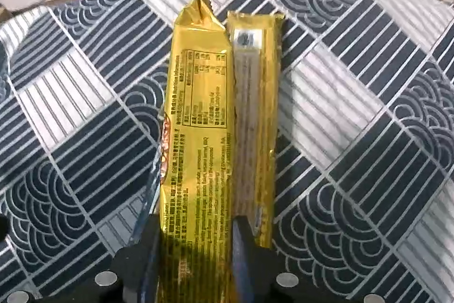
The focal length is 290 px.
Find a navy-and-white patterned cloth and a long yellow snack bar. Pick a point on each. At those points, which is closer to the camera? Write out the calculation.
Navy-and-white patterned cloth: pixel (418, 185), depth ≈ 16.5 cm
Long yellow snack bar: pixel (199, 115), depth ≈ 12.0 cm
Compare the depths: 12.0 < 16.5
Answer: long yellow snack bar
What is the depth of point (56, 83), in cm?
23.5
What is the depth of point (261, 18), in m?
0.19
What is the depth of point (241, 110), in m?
0.17
